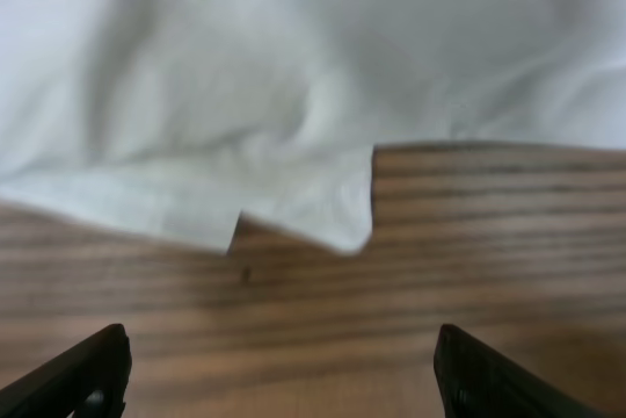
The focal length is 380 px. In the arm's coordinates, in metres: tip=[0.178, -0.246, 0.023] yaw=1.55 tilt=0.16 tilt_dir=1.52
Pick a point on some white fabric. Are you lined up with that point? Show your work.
White fabric: pixel (150, 116)
Going straight down, the gripper lands at: (267, 266)
Offset right in the picture ≈ -0.031 m
Offset up in the picture ≈ 0.050 m
Picture right, in the arm's axes = (cos(yaw), sin(yaw)) = (cos(1.55), sin(1.55)) = (0.021, 1.000)
Picture up, in the arm's axes = (-sin(yaw), cos(yaw)) = (-1.000, 0.021)
Move = offset right × picture right + offset up × picture up = -0.031 × (0.021, 1.000) + 0.050 × (-1.000, 0.021) = (-0.051, -0.030) m
New position = tip + move = (0.178, -0.246) + (-0.051, -0.030) = (0.127, -0.276) m
Length of the move = √((-0.051)² + (-0.030)²) = 0.059 m
Lined up (within 0.02 m)? 0.059 ≥ 0.02, so no
